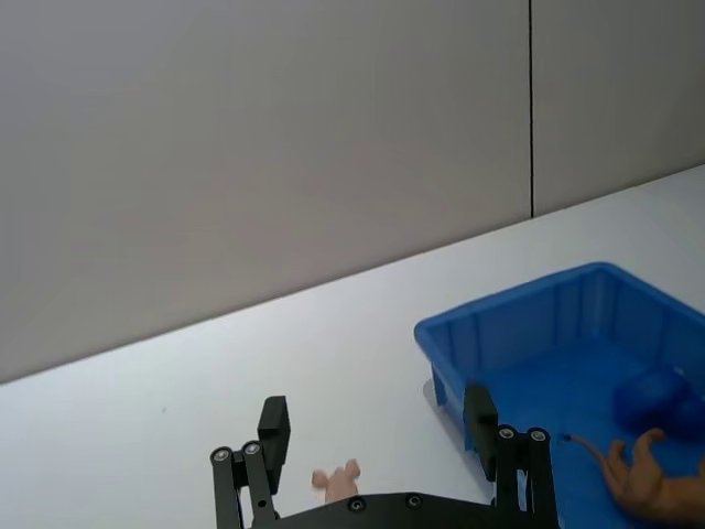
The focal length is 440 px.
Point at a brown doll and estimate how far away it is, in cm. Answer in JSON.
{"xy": [338, 487], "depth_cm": 25.0}
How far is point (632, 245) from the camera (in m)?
0.500
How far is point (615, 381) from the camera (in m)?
0.331
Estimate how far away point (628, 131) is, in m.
0.596
